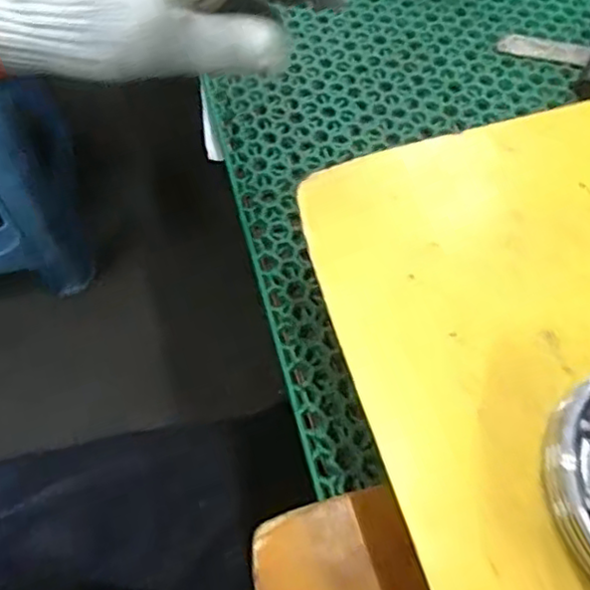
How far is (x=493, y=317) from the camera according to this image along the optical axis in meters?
0.282

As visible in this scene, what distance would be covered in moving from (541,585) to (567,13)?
0.364 meters

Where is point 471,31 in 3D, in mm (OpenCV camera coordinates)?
(120, -183, 428)

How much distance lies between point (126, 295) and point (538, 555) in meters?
0.936

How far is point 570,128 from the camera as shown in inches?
12.76

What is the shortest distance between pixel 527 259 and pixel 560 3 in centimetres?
25.8

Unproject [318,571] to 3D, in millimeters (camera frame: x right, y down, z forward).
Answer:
(7, 106, 292)

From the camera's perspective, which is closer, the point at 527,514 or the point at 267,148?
the point at 527,514

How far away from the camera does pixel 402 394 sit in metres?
0.268

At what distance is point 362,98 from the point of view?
0.402 m

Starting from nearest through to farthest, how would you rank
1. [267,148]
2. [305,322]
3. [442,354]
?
1. [442,354]
2. [305,322]
3. [267,148]

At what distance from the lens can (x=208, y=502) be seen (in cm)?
49.6

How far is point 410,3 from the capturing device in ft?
1.446

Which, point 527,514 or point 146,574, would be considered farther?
point 146,574

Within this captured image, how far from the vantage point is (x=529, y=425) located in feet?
0.868

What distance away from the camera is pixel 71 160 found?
1.036 m

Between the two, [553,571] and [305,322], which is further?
[305,322]

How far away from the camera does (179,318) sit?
1.114 metres

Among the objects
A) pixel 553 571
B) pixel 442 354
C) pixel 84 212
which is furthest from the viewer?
pixel 84 212

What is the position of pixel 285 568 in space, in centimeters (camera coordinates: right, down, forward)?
(-0.7, 10.6, 29.1)

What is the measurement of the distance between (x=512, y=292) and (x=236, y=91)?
0.702 feet

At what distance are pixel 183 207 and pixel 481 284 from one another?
88.0 cm

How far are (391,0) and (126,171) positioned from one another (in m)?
0.732
